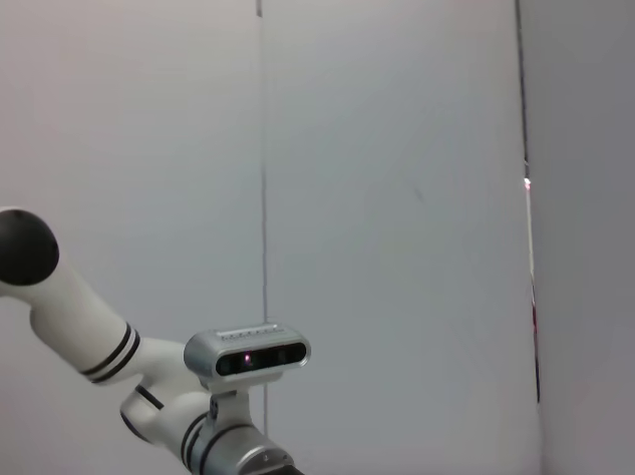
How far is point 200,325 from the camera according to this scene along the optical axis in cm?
89.9

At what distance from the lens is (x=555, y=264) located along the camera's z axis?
101.4 cm

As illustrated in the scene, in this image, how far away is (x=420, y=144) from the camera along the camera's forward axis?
1019 millimetres

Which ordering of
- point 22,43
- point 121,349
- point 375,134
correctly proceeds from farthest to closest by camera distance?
1. point 375,134
2. point 22,43
3. point 121,349

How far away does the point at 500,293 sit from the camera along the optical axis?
41.38 inches

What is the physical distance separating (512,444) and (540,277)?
28.9 cm

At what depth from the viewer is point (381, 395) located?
0.975m

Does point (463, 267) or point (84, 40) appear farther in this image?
point (463, 267)

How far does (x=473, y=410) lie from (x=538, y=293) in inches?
9.09

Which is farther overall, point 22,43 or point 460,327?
point 460,327

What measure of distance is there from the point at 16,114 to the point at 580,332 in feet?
2.921

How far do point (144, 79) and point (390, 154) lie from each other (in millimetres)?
398

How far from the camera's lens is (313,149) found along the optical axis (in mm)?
959

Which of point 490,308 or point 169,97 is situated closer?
point 169,97

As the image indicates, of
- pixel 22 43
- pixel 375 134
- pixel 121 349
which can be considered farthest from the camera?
pixel 375 134

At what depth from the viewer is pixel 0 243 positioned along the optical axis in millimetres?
492

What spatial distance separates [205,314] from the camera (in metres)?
0.899

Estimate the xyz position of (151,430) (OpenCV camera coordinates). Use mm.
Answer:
(-149, 174, 553)

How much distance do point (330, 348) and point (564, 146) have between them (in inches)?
19.50

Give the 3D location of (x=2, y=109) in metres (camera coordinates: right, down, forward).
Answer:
(-0.425, -0.173, 0.833)

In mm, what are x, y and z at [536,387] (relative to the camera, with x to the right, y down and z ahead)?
(379, 260, 1056)

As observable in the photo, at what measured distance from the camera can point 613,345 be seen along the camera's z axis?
0.896m

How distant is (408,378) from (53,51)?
72.1 centimetres
